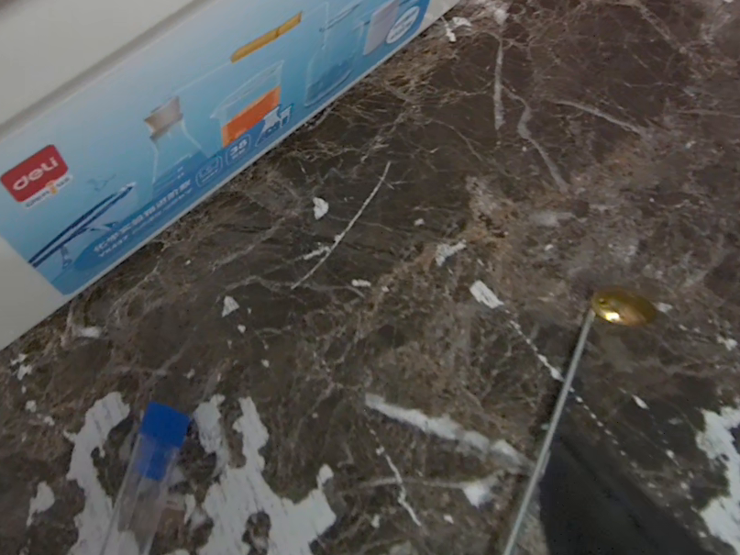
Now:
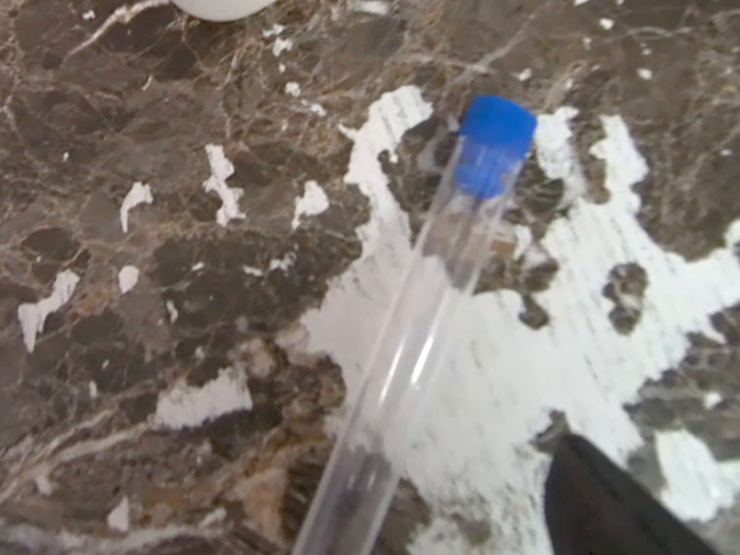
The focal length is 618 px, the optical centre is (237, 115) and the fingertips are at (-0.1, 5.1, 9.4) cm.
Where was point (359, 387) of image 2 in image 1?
out of view
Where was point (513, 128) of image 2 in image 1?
[168, 428]
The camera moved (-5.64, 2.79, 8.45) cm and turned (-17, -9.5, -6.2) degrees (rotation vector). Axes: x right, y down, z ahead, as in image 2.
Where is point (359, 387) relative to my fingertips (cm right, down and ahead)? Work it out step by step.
In image 1: out of view, so can't triangulate
Estimated depth ≈ 14.3 cm
Right of the camera ≈ 2.8 cm
Down from the camera ≈ 5.9 cm
From the fingertips = (right, down, depth) - fingertips = (2.8, 5.9, 14.3) - (-0.1, 5.1, 9.4) = (2.9, 0.8, 4.9) cm
Is that point where the fingertips would close? no
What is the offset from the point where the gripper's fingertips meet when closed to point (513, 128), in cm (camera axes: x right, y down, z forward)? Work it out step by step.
In image 1: (168, 428)
Lens distortion: small
Corrected for the turn = (168, 428) rotated by (17, 9.5, 6.2) degrees = (252, 218)
Parallax in x = 252 - 513 = -261 px
Pixels from centre = 252 - 237 = 15 px
Depth = (focal length × move right - pixels from centre × move ahead) / parallax = (618 × (-5.64) - 15 × 8.45) / (-261) = (-3485.52 - 126.75) / (-261) = -3612.27 / (-261) = 13.8 cm
Right of the camera = (x - centre x) × depth / focal length = (513 - 237) × 13.8 / 618 = 6.2 cm
Down from the camera = (y - centre y) × depth / focal length = (128 - 115) × 13.8 / 618 = 0.3 cm
From the fingertips = (right, down, depth) - fingertips = (6.2, 0.3, 13.8) - (-0.1, 5.1, 9.4) = (6.3, -4.8, 4.4) cm
Is that point where the fingertips would close? no
